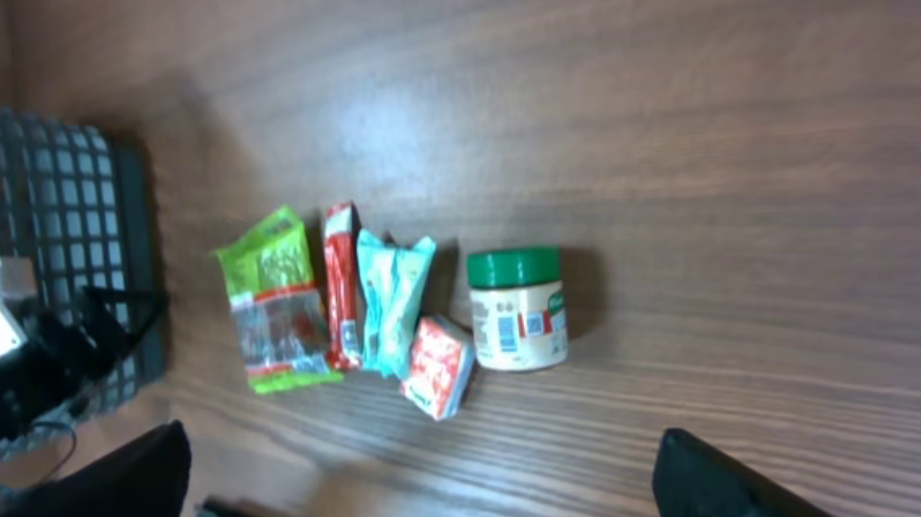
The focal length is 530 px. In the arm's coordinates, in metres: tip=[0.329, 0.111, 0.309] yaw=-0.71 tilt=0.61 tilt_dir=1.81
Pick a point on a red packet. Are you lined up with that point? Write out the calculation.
Red packet: at (346, 349)
Going straight down, the gripper lands at: (645, 276)
Gap right in the picture ≈ -0.239 m
Gap up in the picture ≈ -0.078 m
Picture right, in the arm's axes = (cos(yaw), sin(yaw)) = (cos(-0.71), sin(-0.71)) = (0.758, -0.652)
Picture up, in the arm's axes = (-sin(yaw), cos(yaw)) = (0.652, 0.758)
Move = gap right × picture right + gap up × picture up = -0.239 × (0.758, -0.652) + (-0.078) × (0.652, 0.758) = (-0.232, 0.097) m
Target = tip + move = (0.329, 0.111) + (-0.232, 0.097) = (0.097, 0.208) m
Distance to move = √((-0.232)² + 0.097²) = 0.251 m
Lined up (within 0.02 m)? 0.251 ≥ 0.02, so no
